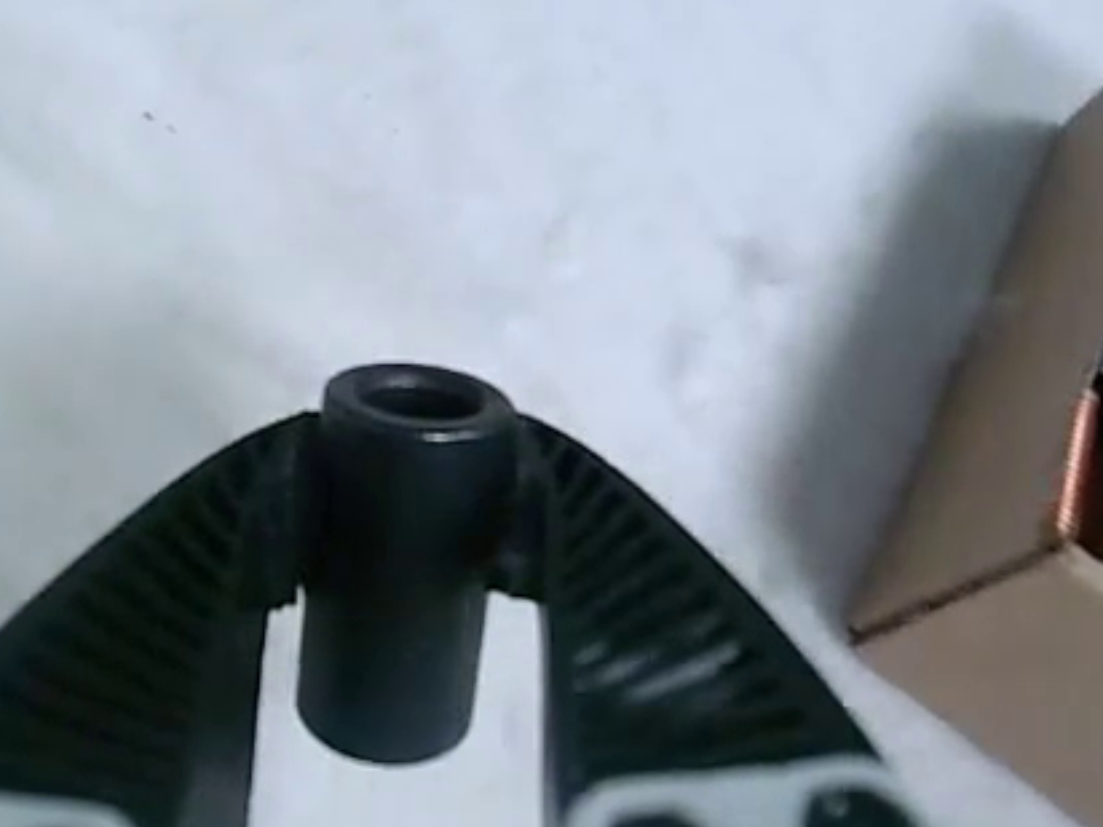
Query: Check whether the width of the black sleeve at x=402, y=560 is under 4.4 centimetres.
a. Yes
b. No
Result: a
Query: The length of the black sleeve at x=402, y=560 is what?
a. 1.5 centimetres
b. 2.5 centimetres
c. 4.2 centimetres
Result: c
Query: Tell me the distance from the viewpoint to the black sleeve at x=402, y=560.
a. 18.3 centimetres
b. 7.9 centimetres
c. 12.0 centimetres
Result: c
